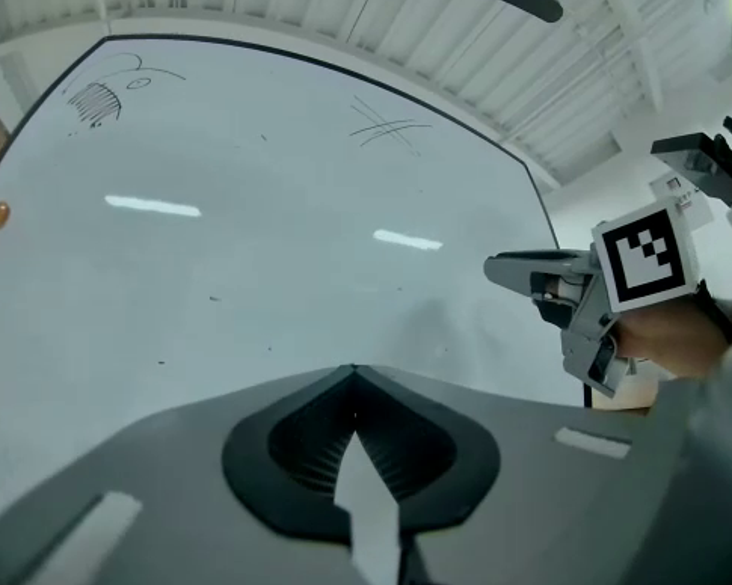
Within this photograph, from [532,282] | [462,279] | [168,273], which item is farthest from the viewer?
[462,279]

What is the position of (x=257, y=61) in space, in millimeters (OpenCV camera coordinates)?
(-180, -378, 236)

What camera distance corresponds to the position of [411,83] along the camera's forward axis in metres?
1.136

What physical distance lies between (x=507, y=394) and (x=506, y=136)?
2401 mm

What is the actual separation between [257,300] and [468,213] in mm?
357

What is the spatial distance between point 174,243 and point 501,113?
253.8 cm

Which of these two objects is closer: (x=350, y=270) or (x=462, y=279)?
(x=350, y=270)

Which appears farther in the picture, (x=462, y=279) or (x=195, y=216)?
(x=462, y=279)

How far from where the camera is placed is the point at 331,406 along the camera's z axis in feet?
0.309

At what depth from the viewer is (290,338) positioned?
199mm

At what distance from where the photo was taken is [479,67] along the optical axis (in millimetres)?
1105

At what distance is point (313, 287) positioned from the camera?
0.714 feet

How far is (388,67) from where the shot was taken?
3.440ft

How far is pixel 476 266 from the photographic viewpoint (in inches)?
13.28

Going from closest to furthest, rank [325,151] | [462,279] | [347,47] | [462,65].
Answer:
1. [325,151]
2. [462,279]
3. [347,47]
4. [462,65]

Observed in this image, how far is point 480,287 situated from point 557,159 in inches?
129.11

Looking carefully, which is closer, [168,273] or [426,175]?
[168,273]

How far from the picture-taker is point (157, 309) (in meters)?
0.151

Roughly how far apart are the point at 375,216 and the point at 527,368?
361 mm

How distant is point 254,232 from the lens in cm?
20.1

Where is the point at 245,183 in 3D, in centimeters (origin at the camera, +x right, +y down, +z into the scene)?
(-12.9, -11.4, 20.5)

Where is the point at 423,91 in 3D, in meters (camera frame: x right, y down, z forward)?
(0.423, -1.386, 1.199)

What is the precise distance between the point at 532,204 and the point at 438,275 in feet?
1.593
